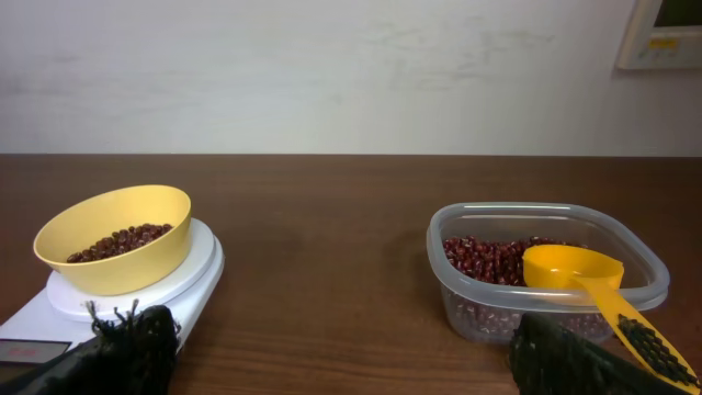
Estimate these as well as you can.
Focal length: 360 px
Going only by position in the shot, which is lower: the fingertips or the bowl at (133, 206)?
The fingertips.

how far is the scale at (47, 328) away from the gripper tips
31.6 centimetres.

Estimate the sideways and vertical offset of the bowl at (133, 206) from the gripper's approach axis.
Left: 21.7 centimetres / down: 8.5 centimetres.

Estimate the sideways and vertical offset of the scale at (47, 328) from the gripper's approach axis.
Left: 24.3 centimetres / down: 14.3 centimetres.

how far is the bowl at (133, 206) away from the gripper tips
33.9 centimetres.

